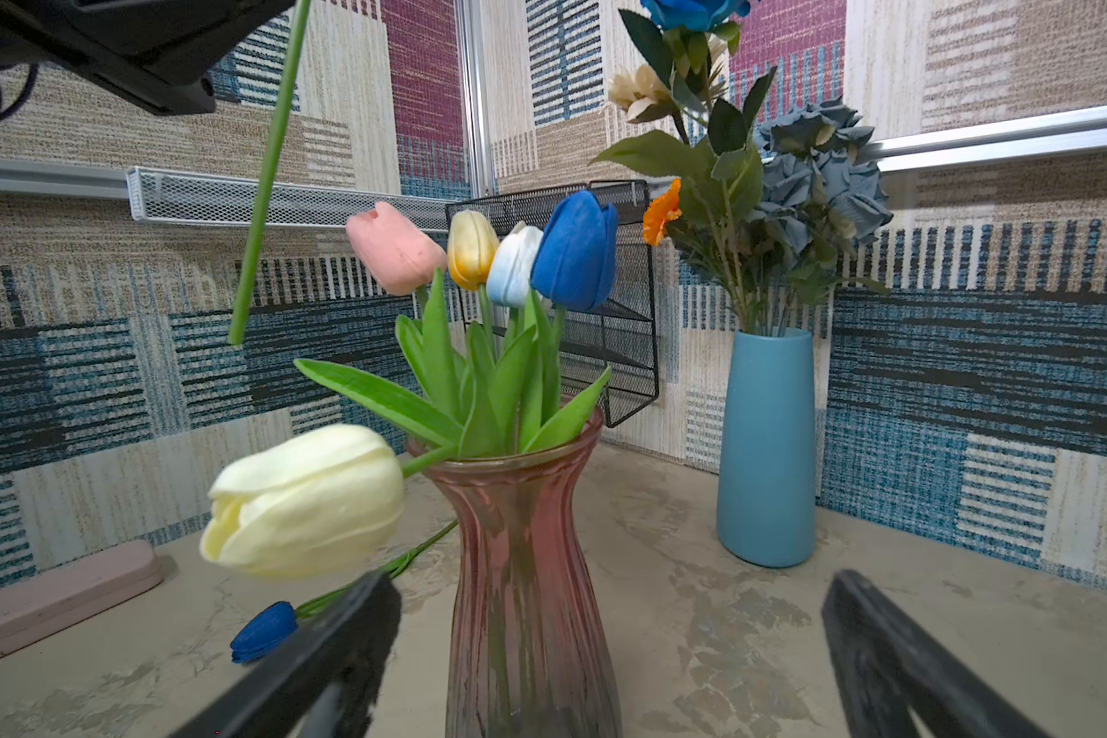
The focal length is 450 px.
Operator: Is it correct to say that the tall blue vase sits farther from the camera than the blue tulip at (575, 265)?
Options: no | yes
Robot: yes
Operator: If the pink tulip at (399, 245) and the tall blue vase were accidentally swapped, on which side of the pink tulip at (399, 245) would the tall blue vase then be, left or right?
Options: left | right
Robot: left
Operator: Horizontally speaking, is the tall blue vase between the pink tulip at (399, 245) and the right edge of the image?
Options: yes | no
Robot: yes
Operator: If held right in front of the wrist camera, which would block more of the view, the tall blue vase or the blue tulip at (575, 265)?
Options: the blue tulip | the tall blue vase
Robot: the tall blue vase
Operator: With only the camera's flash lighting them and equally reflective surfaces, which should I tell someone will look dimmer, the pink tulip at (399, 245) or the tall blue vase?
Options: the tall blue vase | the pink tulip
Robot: the tall blue vase
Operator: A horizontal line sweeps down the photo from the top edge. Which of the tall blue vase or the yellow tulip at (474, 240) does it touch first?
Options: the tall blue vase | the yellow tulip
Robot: the yellow tulip
